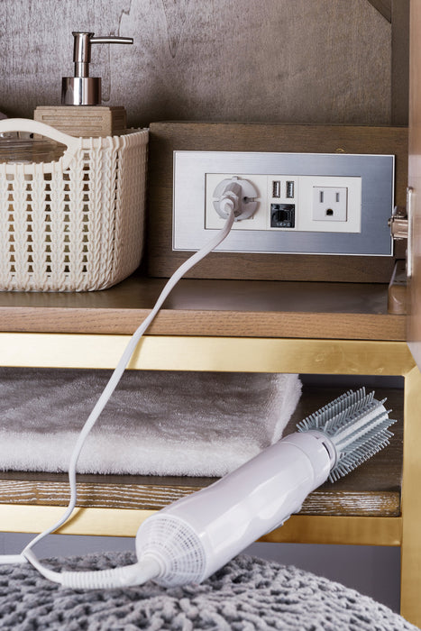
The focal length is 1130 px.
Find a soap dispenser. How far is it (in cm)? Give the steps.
Position in the image: (85, 96)
Opposite edges: (79, 135), (93, 33)
Span in pixels = √((93 - 79)² + (135 - 33)²) = 103 px
True span ≈ 8.8 cm
Distance = focal length · true span / span in pixels = 1130 · 8.8 / 103 = 96.5 cm
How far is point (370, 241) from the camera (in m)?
0.997
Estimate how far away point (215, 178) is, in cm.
99.5
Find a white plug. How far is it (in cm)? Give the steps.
Position in the image: (236, 197)
Opposite edges: (215, 189), (256, 206)
Span in pixels = √((256 - 215)² + (206 - 189)²) = 44 px
True span ≈ 3.9 cm
Distance = focal length · true span / span in pixels = 1130 · 3.9 / 44 = 100.2 cm
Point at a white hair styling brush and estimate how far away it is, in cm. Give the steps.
Position in the image: (249, 497)
Opposite edges: (68, 586), (384, 410)
Span in pixels = √((384 - 68)² + (586 - 410)²) = 362 px
True span ≈ 23.6 cm
Distance = focal length · true span / span in pixels = 1130 · 23.6 / 362 = 73.7 cm
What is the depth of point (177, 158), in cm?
99.9
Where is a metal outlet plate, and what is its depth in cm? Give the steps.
Position in the image: (288, 168)
Opposite edges: (174, 196), (392, 205)
Span in pixels = √((392 - 174)² + (205 - 196)²) = 218 px
True span ≈ 19.2 cm
Distance = focal length · true span / span in pixels = 1130 · 19.2 / 218 = 99.5 cm
